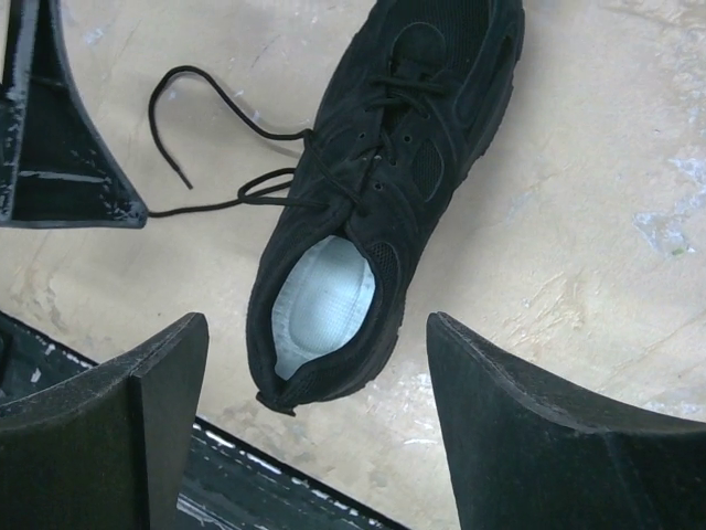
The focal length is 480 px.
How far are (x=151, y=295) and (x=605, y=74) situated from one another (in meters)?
0.344

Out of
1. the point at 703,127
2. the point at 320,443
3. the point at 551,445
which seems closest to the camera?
the point at 551,445

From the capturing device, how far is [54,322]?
0.389 m

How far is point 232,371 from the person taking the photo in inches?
14.03

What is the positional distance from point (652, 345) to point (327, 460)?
0.225m

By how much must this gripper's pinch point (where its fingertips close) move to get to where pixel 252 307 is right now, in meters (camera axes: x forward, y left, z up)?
(0.100, 0.042, -0.005)

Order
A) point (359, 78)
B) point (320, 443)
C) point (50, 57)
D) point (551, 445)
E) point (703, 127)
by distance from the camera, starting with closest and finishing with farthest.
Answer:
point (551, 445) < point (50, 57) < point (359, 78) < point (703, 127) < point (320, 443)

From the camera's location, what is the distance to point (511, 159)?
1.008ft

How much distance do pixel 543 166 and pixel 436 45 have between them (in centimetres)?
10.7

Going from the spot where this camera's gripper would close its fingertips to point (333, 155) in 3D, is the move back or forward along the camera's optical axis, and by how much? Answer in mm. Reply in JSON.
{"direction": "forward", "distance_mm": 96}

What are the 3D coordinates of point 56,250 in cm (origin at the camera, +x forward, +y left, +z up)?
(38.3, 24.9, 1.3)

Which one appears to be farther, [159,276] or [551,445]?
[159,276]

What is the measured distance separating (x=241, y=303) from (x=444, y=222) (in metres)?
0.157

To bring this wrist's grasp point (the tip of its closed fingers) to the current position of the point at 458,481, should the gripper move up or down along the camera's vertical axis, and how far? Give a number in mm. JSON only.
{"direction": "down", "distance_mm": 35}

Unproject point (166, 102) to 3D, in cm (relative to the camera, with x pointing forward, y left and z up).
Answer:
(35.4, 14.2, 12.3)

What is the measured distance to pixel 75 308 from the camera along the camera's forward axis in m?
0.383

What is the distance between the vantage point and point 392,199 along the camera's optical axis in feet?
0.763

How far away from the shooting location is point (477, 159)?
0.284 metres

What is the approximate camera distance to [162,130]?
1.169 ft

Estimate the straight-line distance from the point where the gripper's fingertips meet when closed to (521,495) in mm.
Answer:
81

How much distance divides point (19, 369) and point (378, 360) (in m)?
0.325

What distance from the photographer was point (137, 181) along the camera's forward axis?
1.193 feet

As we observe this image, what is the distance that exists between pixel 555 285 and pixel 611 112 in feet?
0.353

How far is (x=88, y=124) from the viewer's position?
0.697ft

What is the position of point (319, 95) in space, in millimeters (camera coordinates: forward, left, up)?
(330, 24, 116)

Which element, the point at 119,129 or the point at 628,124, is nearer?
the point at 628,124

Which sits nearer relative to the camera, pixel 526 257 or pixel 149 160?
pixel 526 257
